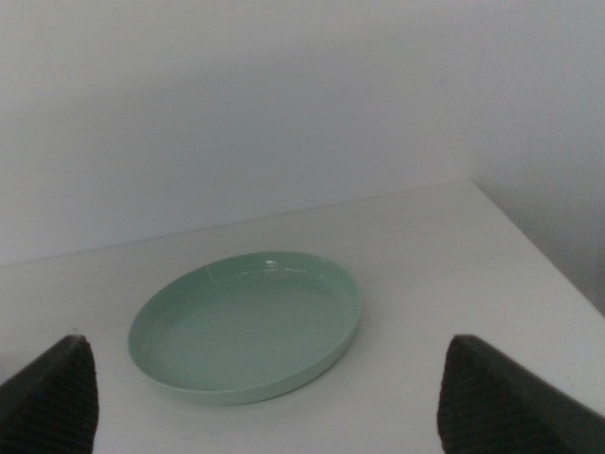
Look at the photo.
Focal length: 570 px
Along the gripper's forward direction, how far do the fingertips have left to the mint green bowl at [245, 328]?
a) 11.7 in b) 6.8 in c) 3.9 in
a)
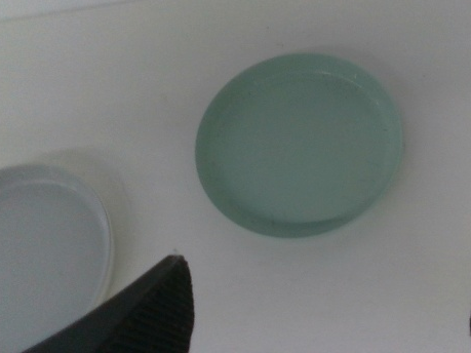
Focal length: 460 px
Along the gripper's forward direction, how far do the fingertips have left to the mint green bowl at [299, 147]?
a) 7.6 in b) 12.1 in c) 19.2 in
b)
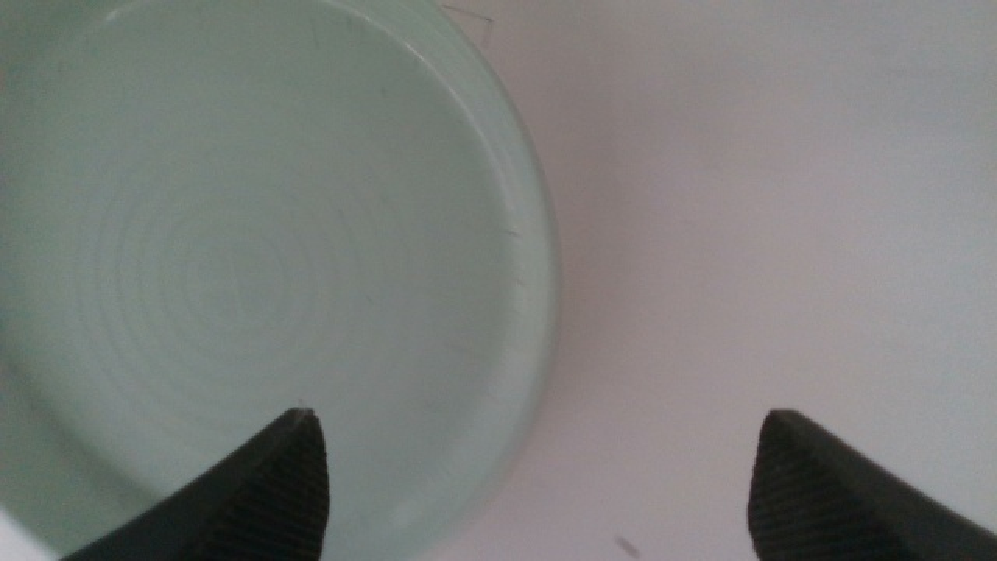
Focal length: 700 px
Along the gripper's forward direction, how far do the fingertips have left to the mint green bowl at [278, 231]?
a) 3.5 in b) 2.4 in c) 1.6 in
a)
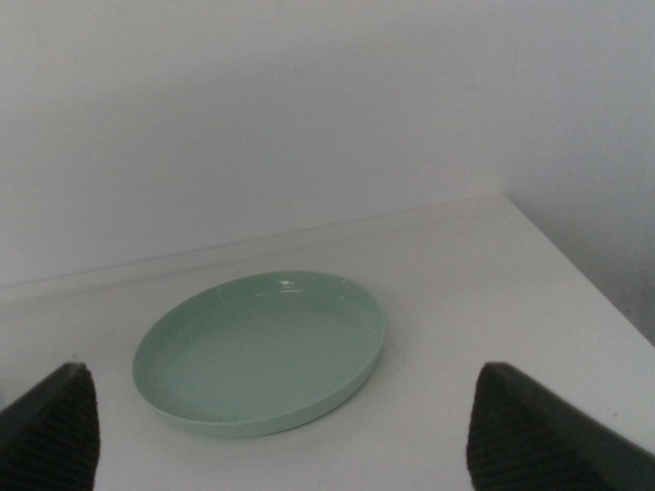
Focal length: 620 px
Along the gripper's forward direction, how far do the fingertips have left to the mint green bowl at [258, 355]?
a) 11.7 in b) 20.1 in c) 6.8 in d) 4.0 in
a)
